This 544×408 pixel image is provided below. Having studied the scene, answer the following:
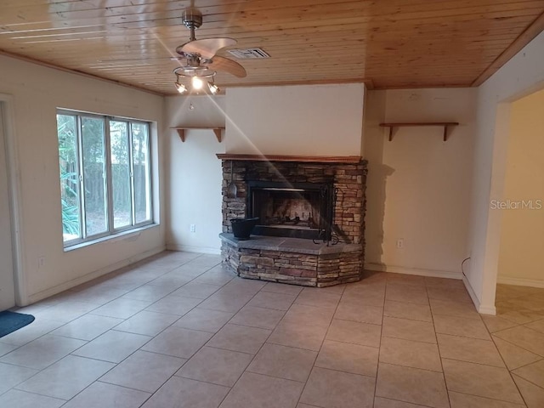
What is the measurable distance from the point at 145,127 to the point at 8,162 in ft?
7.20

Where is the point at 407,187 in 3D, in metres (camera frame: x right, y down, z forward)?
(1.66, -0.20, 4.73)

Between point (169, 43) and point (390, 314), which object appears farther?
point (390, 314)

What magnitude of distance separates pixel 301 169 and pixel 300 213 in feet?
1.94

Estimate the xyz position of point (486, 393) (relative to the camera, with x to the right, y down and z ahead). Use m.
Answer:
(1.35, 1.19, 2.43)

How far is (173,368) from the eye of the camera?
8.68 feet

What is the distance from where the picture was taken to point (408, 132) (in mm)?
4652

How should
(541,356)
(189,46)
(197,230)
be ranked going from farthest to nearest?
1. (197,230)
2. (541,356)
3. (189,46)

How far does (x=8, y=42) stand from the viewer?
3010mm

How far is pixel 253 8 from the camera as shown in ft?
7.14

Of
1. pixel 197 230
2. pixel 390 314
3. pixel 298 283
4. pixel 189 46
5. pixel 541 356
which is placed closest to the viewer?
pixel 189 46

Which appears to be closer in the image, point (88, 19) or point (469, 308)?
point (88, 19)

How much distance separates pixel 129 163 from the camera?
5191 millimetres

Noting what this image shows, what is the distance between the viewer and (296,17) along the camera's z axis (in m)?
2.32

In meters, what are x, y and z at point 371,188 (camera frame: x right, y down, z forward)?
(1.24, -0.20, 4.85)

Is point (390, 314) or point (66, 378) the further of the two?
point (390, 314)

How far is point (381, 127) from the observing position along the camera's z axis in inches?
186

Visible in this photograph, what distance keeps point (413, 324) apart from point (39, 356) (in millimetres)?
2991

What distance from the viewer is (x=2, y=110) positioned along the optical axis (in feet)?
11.3

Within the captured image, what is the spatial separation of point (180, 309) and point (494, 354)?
2.64 m

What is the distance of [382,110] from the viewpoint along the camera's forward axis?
472 cm

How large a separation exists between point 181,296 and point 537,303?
3665 mm

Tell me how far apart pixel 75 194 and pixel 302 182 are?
259 cm
